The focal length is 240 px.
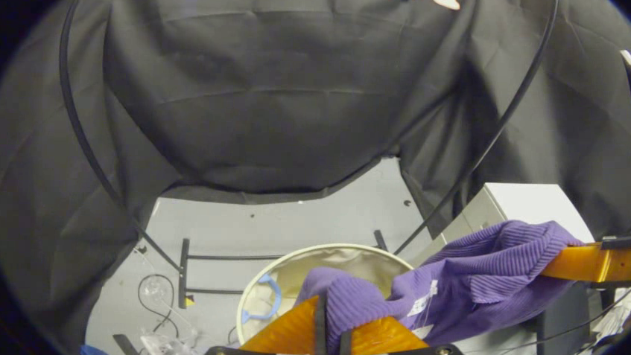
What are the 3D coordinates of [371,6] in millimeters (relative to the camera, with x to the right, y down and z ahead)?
(196, -731, 650)

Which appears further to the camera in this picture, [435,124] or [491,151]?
[435,124]

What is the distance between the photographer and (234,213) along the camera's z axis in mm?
928

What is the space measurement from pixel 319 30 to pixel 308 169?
653 millimetres

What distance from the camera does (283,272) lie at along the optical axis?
0.394m

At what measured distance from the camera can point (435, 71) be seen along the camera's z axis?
947mm

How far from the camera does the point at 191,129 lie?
81.2 cm

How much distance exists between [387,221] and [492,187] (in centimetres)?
58.6

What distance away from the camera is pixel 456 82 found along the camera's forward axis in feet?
3.135

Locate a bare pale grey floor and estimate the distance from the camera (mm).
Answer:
(299, 219), 959 mm

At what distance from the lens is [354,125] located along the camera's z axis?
986 mm

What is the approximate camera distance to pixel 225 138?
2.880 feet

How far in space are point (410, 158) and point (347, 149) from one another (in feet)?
1.567

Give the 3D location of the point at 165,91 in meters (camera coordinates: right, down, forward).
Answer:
(-0.553, -0.353, 0.692)

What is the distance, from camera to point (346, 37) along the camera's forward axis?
72.5 centimetres

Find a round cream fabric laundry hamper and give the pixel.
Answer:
(328, 252)

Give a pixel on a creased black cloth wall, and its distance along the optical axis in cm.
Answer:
(269, 92), 80.6 cm

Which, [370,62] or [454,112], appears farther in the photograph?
[454,112]

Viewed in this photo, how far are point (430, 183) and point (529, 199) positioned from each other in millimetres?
733

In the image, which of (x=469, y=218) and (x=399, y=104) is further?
(x=399, y=104)
